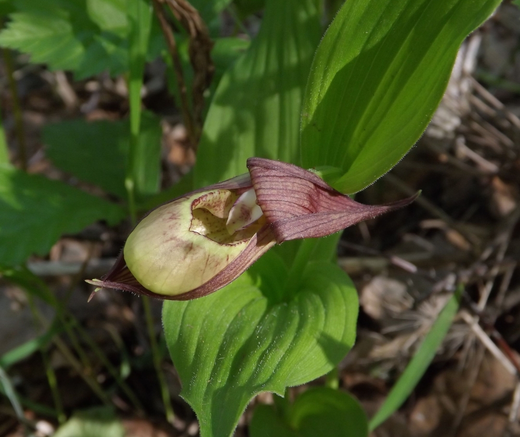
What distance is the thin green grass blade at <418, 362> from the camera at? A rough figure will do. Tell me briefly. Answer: That's 242 millimetres.
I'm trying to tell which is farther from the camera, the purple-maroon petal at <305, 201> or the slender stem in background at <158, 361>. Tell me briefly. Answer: The farther one is the slender stem in background.
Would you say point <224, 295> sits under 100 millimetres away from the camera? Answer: No.
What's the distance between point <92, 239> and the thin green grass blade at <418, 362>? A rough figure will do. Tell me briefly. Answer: About 179 millimetres, straight-line.
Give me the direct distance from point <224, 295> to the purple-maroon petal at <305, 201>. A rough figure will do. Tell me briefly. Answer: That's roughly 46 millimetres.
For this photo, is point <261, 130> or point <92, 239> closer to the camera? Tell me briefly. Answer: Point <261, 130> is nearer.
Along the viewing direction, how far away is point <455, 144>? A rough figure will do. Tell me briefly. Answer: Maybe 323 millimetres.
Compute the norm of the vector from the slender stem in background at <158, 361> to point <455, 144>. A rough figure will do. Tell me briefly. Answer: Roughly 161 millimetres in a straight line.
